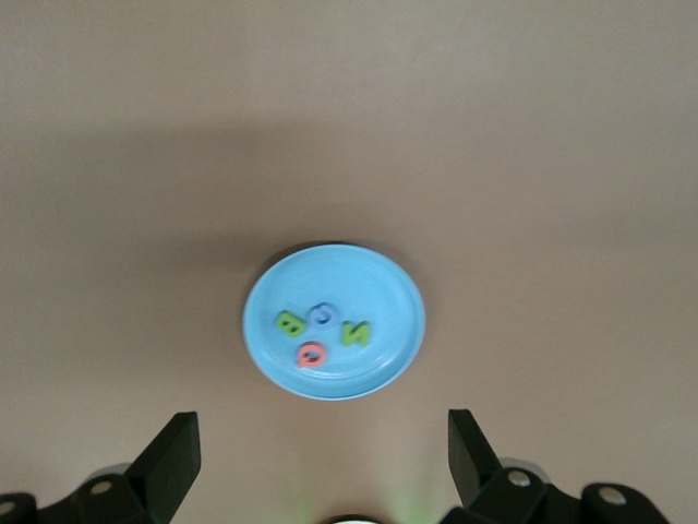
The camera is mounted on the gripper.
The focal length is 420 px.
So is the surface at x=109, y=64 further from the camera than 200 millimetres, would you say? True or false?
True.
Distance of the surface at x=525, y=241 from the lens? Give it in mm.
464
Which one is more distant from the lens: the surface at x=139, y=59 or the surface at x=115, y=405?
surface at x=115, y=405
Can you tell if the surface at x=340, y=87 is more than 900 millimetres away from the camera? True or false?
False.
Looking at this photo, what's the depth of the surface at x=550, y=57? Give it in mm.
394
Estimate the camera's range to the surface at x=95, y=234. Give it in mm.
438
